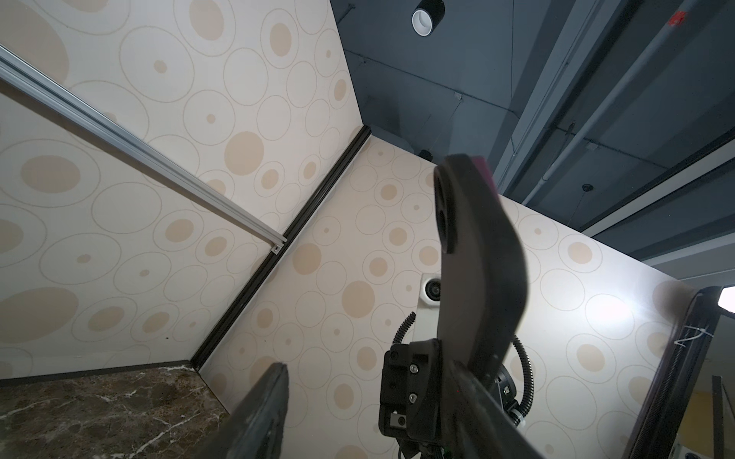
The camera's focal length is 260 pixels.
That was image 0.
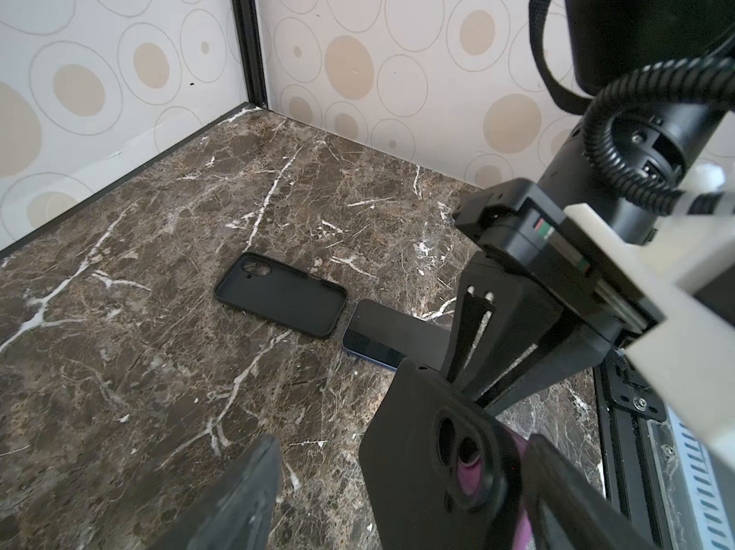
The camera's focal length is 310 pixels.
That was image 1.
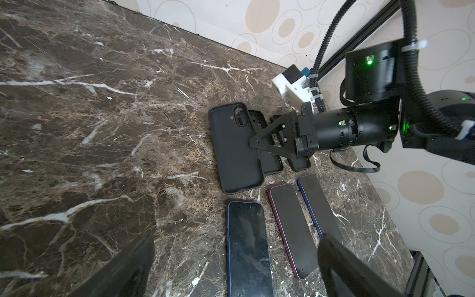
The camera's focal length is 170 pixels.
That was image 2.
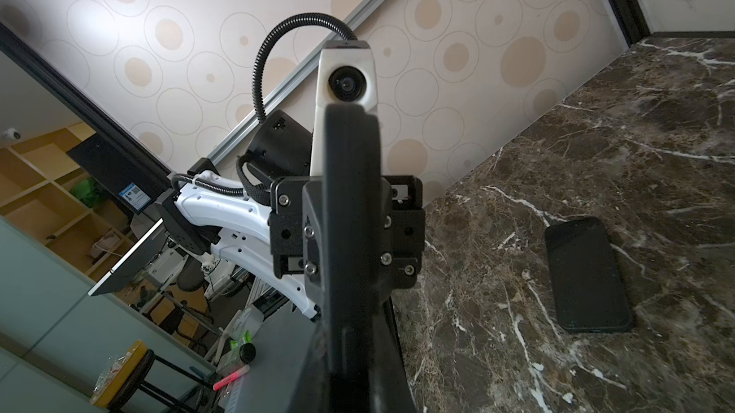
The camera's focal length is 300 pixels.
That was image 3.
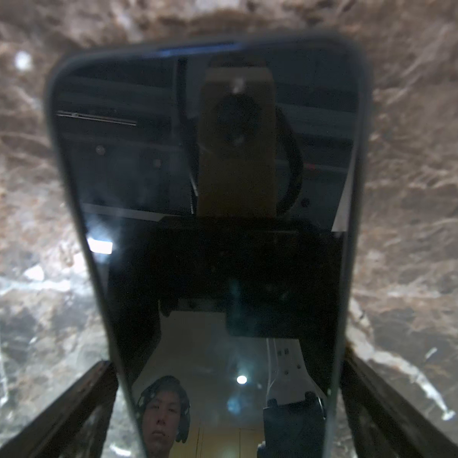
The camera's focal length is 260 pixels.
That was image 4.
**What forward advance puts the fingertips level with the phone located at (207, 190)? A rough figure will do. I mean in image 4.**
1cm.

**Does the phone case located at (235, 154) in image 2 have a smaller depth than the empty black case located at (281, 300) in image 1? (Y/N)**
Y.

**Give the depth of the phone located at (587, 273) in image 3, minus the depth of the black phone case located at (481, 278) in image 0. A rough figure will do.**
30cm.

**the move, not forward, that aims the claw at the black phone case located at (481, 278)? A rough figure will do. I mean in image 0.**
Right 4cm; up 4cm.

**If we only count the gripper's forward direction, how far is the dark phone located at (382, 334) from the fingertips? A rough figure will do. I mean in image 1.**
24cm.

